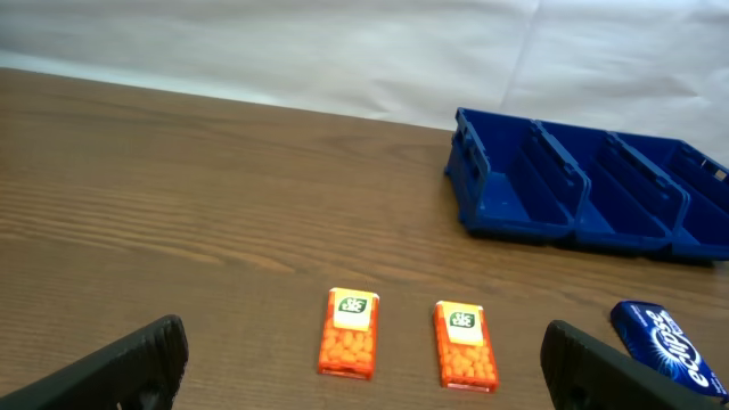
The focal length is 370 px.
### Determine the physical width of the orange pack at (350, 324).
0.036 m

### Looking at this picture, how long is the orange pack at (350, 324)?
0.063 m

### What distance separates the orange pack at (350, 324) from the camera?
0.263 m

